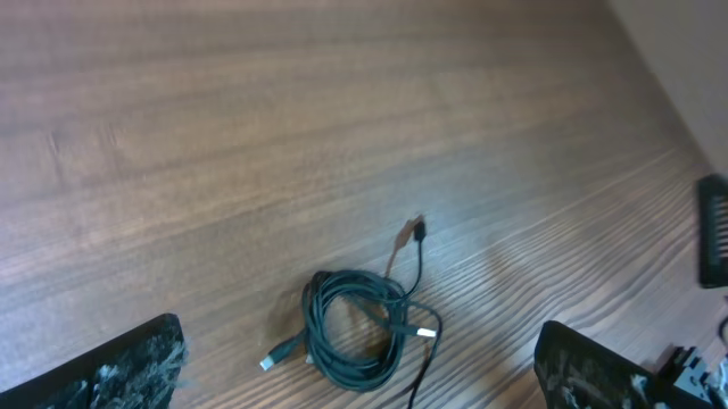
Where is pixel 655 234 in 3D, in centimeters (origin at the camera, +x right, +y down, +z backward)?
(43.6, 4.4, -54.7)

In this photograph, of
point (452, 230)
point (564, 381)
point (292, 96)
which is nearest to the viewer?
point (564, 381)

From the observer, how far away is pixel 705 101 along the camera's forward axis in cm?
68.3

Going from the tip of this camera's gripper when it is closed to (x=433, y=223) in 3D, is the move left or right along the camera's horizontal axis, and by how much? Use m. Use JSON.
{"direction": "right", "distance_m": 0.073}

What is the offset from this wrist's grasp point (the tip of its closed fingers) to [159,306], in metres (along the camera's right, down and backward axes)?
(-0.144, 0.038, -0.164)

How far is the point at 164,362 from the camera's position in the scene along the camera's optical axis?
3.38 inches

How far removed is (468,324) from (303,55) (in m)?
0.321

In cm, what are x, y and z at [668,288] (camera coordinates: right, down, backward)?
(42.9, 11.7, -51.6)

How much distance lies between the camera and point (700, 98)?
68.7 centimetres

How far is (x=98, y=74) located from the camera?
0.963 ft

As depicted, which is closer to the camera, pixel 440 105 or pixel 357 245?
pixel 357 245

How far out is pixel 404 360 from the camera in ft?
1.054

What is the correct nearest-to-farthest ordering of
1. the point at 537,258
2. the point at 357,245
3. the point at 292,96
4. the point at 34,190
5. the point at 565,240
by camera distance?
1. the point at 34,190
2. the point at 357,245
3. the point at 292,96
4. the point at 537,258
5. the point at 565,240

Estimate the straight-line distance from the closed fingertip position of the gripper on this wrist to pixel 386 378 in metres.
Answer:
0.222

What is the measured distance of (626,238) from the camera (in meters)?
0.514

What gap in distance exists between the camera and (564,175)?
0.501 meters

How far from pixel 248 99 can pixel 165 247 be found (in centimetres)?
15.2

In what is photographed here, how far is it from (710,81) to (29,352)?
100.0cm

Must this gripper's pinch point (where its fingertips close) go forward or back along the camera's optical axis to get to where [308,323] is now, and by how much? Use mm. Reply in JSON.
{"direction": "forward", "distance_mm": 178}

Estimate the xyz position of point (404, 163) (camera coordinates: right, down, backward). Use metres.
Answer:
(0.042, -0.045, -0.393)

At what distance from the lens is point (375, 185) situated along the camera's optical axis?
36.9 cm

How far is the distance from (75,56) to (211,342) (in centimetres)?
25.0

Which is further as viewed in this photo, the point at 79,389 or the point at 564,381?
the point at 564,381

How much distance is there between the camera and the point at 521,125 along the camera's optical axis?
498 millimetres

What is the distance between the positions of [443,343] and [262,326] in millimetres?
166

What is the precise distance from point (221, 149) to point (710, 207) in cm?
38.0

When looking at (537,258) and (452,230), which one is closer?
(452,230)
